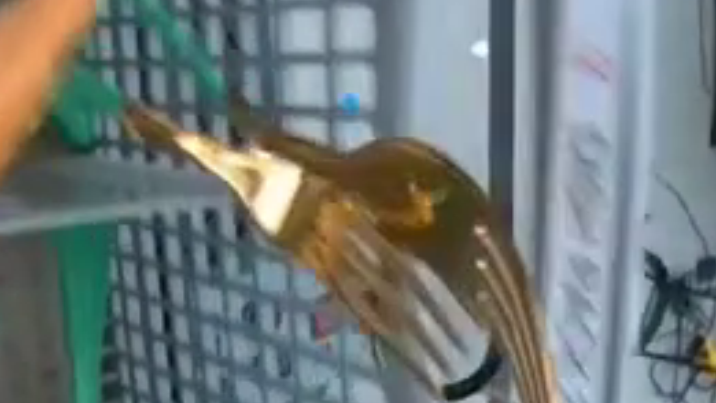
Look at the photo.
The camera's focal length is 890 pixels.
Comparing pixel (6, 322) and pixel (569, 138), the more distant object is pixel (6, 322).
The camera sees pixel (574, 346) at a depth of 0.15 metres.
Of pixel (703, 231) and pixel (536, 160), the more remote from the camera is pixel (703, 231).
distance from pixel (574, 346) to pixel (703, 231) is roughly 2.22 metres
The distance from the camera to pixel (618, 91) is 0.14 metres.
